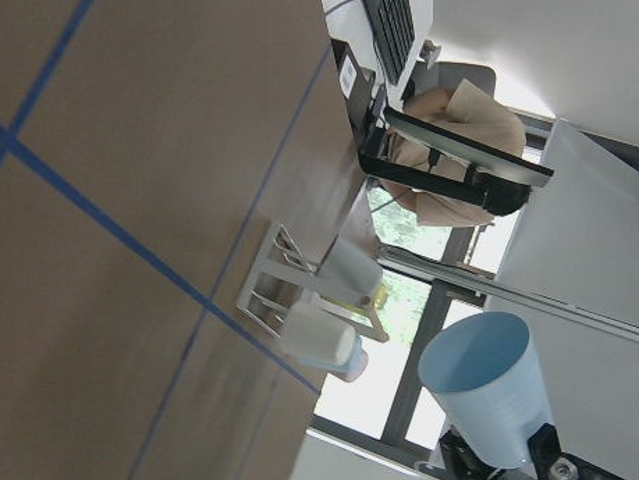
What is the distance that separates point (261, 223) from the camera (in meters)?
0.884

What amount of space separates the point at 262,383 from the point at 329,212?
0.319 meters

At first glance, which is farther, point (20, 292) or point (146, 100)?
point (146, 100)

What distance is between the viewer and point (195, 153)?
0.669 m

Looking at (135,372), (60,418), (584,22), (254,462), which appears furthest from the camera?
(584,22)

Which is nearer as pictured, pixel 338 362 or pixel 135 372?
pixel 135 372

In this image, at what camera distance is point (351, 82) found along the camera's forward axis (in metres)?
1.166

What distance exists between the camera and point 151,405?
2.445ft

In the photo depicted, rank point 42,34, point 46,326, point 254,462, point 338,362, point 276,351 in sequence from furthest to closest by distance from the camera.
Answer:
point 254,462 → point 276,351 → point 338,362 → point 46,326 → point 42,34

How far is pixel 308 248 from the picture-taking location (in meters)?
1.109

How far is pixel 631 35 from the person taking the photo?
2355 millimetres

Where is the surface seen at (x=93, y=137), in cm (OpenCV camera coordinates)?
(-17.4, -8.0, 51.8)

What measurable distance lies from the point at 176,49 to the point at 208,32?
0.051 m

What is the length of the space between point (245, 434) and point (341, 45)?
0.674 metres

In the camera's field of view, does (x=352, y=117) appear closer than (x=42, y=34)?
No

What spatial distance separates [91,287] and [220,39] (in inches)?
10.46

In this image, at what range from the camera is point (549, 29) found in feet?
8.234

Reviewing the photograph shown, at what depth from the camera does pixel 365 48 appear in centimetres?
138.0

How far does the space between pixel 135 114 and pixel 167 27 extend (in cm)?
7.9

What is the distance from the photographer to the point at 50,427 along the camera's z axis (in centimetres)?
58.1

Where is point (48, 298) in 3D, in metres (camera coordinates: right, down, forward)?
(-0.214, 0.047, 0.525)

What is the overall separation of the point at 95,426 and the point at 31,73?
36.2 cm

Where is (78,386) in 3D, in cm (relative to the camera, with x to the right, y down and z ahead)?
(-21.9, 13.4, 60.0)
